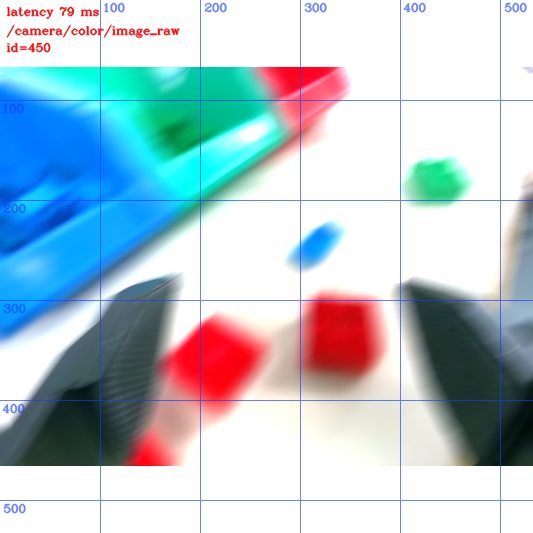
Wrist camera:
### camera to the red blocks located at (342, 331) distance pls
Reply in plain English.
In this image, the depth of the red blocks located at (342, 331) is roughly 14.7 cm.

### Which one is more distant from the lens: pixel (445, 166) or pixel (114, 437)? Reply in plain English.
Comparing pixel (445, 166) with pixel (114, 437), the object at greater depth is pixel (445, 166).

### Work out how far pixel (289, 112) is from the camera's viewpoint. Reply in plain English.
The distance between the lens and pixel (289, 112) is 27.0 cm.

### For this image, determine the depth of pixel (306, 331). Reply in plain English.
The distance between the lens and pixel (306, 331) is 15.3 cm.

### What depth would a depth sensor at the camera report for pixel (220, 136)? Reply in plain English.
Relative to the camera, pixel (220, 136) sits at a depth of 22.4 cm.

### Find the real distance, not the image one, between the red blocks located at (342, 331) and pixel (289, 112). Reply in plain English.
The distance separating the red blocks located at (342, 331) and pixel (289, 112) is roughly 20.0 cm.

